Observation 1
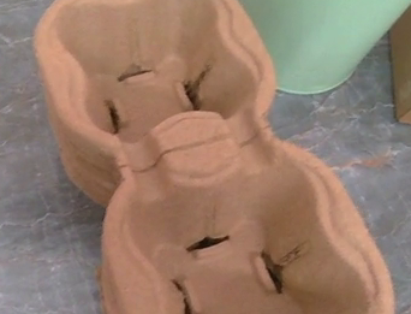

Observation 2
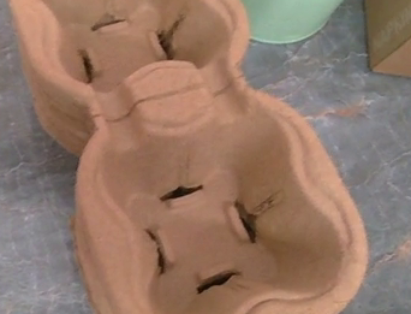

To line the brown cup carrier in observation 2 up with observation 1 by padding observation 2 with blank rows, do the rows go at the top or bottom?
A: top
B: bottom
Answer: A
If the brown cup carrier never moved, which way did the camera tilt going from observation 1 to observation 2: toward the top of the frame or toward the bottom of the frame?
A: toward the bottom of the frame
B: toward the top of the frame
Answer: A
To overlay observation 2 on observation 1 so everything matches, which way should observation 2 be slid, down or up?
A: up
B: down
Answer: B
